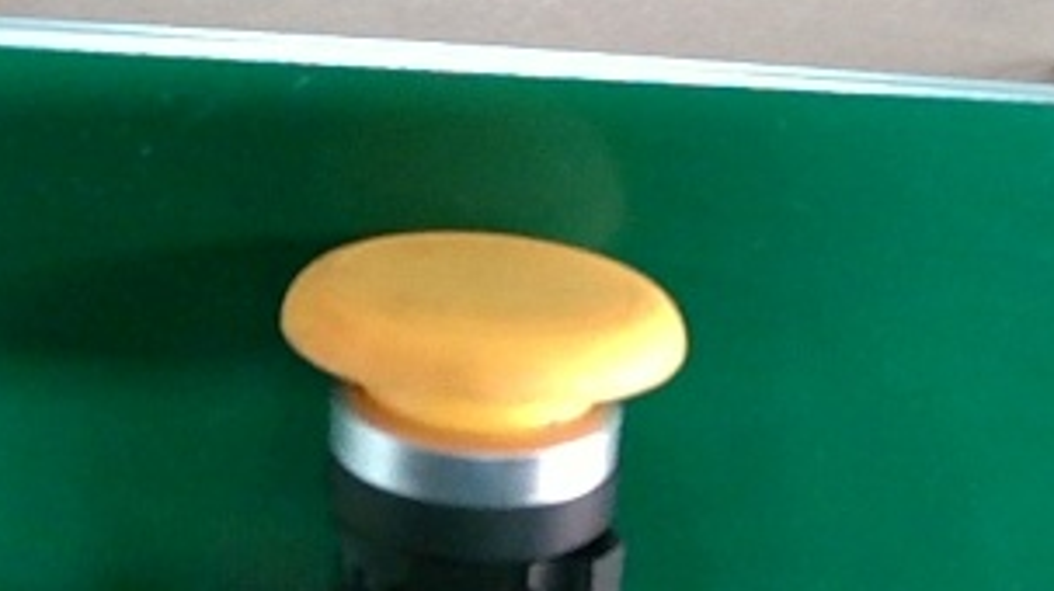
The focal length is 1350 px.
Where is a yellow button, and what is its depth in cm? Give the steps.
Location: (488, 338)
Opposite edges: (286, 338), (683, 338)
Span in pixels = 683 - 286 = 397 px
Physical span ≈ 3.9 cm
Depth = focal length · physical span / span in pixels = 1350 · 3.9 / 397 = 13.3 cm
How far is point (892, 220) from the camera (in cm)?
15.2
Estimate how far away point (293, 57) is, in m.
0.143
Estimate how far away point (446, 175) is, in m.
0.147
